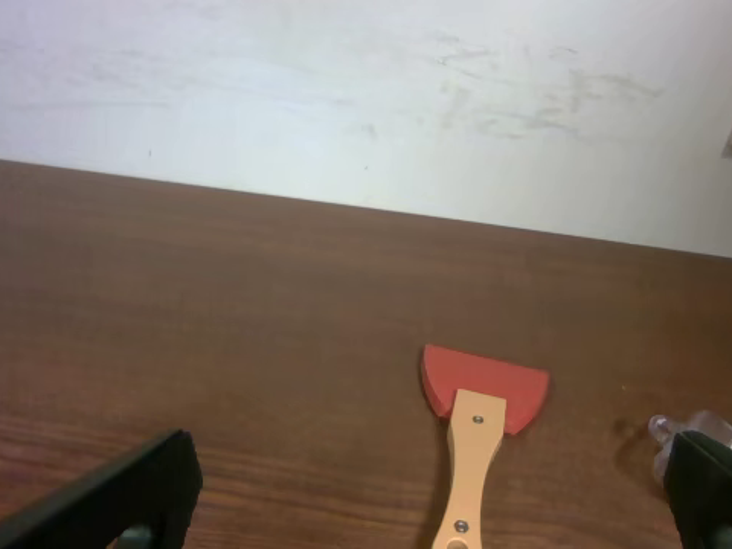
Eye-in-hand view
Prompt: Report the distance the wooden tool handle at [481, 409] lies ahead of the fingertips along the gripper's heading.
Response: 187 millimeters.

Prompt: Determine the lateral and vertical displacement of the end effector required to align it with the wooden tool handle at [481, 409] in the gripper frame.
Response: Right 32 millimeters / down 145 millimeters.

